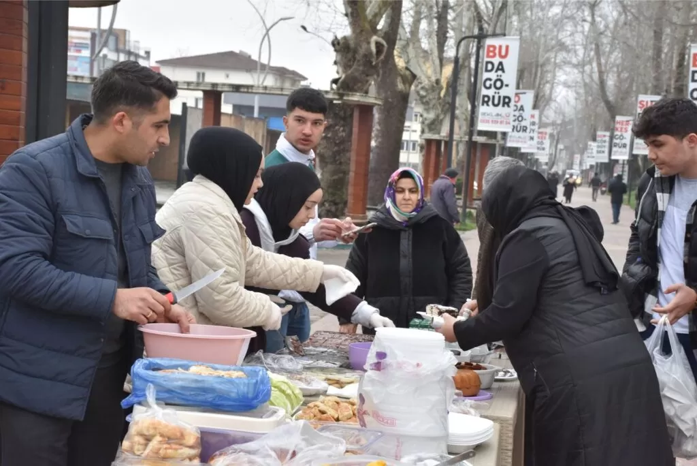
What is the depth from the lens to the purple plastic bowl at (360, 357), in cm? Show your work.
Edges: (360, 342), (360, 370)
Physical span across the view ~ 13.5 cm
Span in pixels = 370 - 342 = 28 px
Focal length ~ 860 px
Depth = focal length * physical span / span in pixels = 860 * 13.5 / 28 = 414.6 cm
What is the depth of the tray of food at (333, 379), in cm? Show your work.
Edges: (305, 371), (361, 372)
Physical span across the view ~ 24.6 cm
Span in pixels = sqrt((361 - 305)**2 + (372 - 371)**2) = 56 px
Depth = focal length * physical span / span in pixels = 860 * 24.6 / 56 = 377.8 cm
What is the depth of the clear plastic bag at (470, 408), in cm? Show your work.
Edges: (452, 400), (486, 405)
Physical span across the view ~ 13.8 cm
Span in pixels = sqrt((486 - 452)**2 + (405 - 400)**2) = 34 px
Depth = focal length * physical span / span in pixels = 860 * 13.8 / 34 = 349.1 cm
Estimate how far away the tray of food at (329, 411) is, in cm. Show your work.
Edges: (294, 415), (357, 417)
Physical span across the view ~ 22.3 cm
Span in pixels = sqrt((357 - 294)**2 + (417 - 415)**2) = 63 px
Depth = focal length * physical span / span in pixels = 860 * 22.3 / 63 = 304.4 cm
